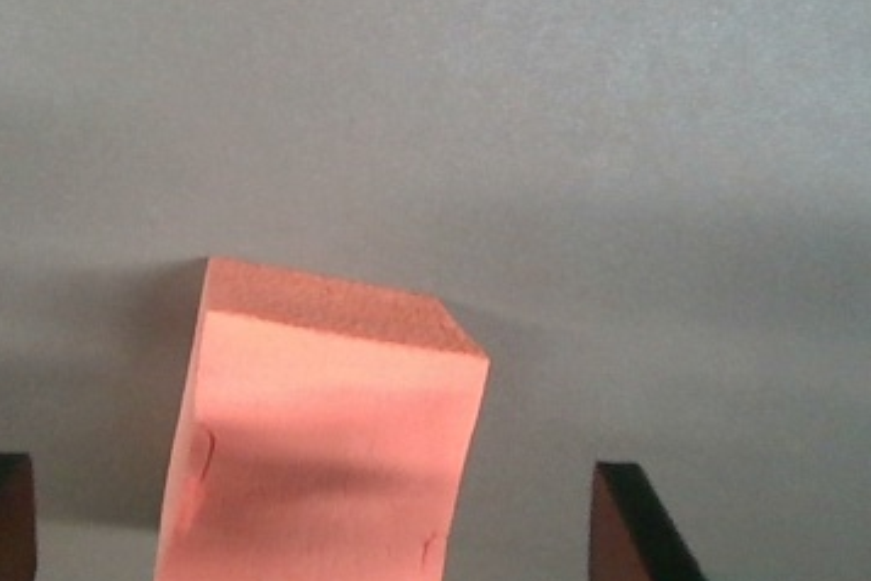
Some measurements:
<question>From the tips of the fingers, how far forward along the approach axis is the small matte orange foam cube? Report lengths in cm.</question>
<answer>about 2.0 cm</answer>
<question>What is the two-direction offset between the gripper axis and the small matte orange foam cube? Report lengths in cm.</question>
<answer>0.2 cm to the right / 1.3 cm up</answer>
